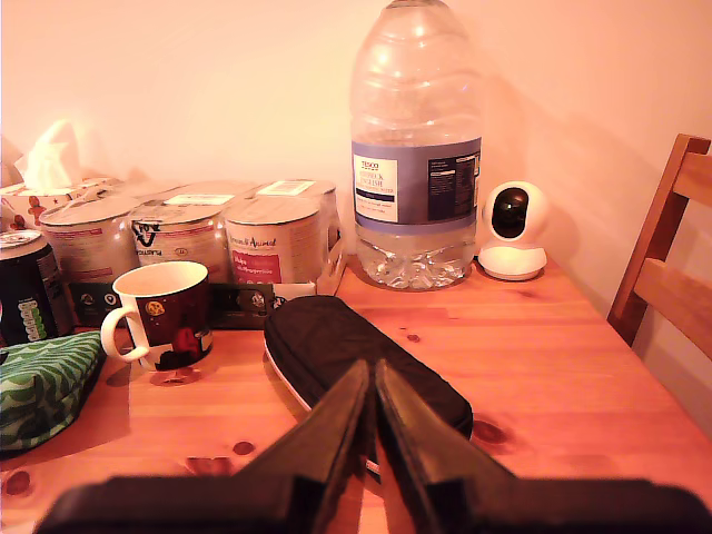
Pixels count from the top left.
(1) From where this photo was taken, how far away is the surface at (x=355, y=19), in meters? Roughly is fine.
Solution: About 0.63 m
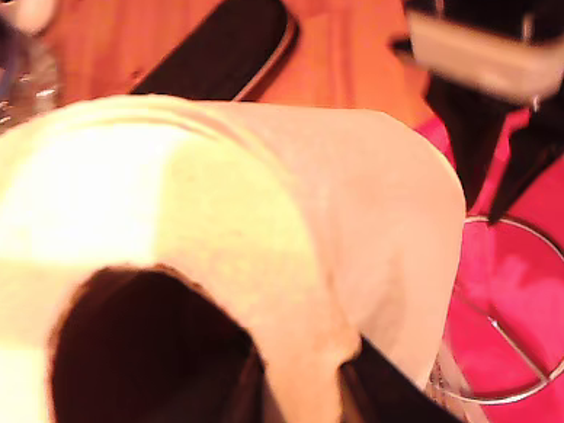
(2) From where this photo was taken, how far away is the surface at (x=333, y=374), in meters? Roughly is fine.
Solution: About 0.09 m
